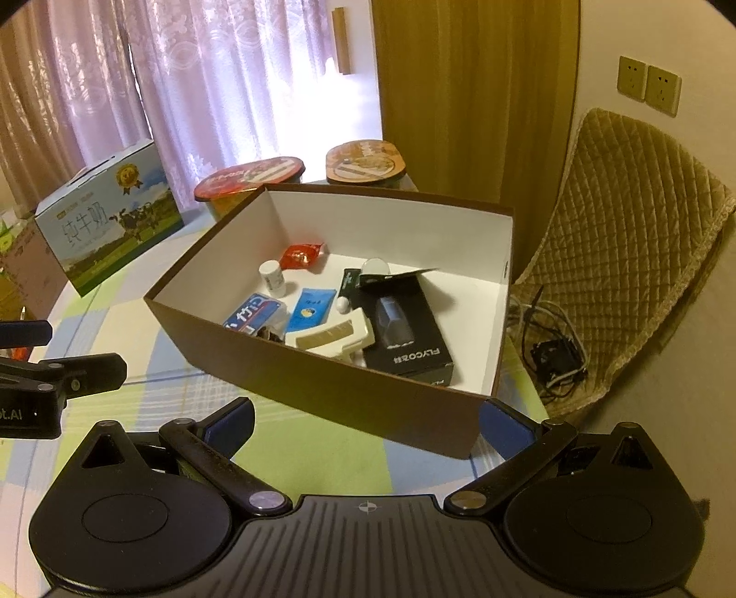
Range to the blue pack at (251, 315) (cm)? Roughly is fine.
39 cm

What's the depth of the point at (434, 360) in this frame (cm)? Roughly is fine.
31 cm

The small white bottle at (273, 276) or the quilted chair at (630, 239), farther from camera?
the quilted chair

which is nearer, the milk carton box at (111, 226) or the point at (349, 90)
the milk carton box at (111, 226)

From the camera's point of view, which is nearer: the blue tube at (313, 308) or the black FLYCO carton at (405, 331)?
the black FLYCO carton

How far is the red sachet at (300, 254) from me, looking through this camera (cm)? Roughly is fine.
47 cm

I'm trying to figure out if the point at (384, 72) or the cream hair clip at (331, 338) is closer to the camera. Which?
the cream hair clip at (331, 338)

